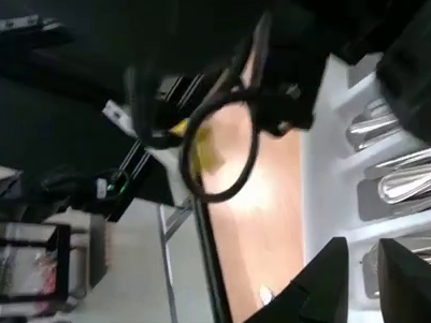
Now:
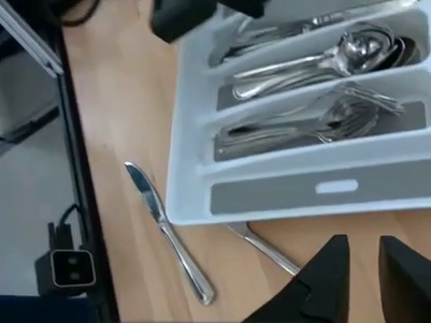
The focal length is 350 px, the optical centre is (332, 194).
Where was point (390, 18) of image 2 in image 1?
out of view
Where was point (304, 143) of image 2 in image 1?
out of view
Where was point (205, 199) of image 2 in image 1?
out of view
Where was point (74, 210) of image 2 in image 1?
out of view
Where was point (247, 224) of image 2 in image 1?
out of view
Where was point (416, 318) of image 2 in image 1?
on the gripper
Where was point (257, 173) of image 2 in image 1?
out of view
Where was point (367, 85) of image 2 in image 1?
out of view
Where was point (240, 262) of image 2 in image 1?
out of view
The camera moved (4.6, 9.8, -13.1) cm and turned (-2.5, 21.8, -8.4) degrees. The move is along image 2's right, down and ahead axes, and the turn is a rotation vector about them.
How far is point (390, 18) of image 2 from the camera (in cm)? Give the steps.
Match in image 1: out of view, so can't triangulate
Depth: about 31.6 cm
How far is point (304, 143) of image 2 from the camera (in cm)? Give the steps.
Match in image 1: out of view, so can't triangulate
Depth: about 34.0 cm
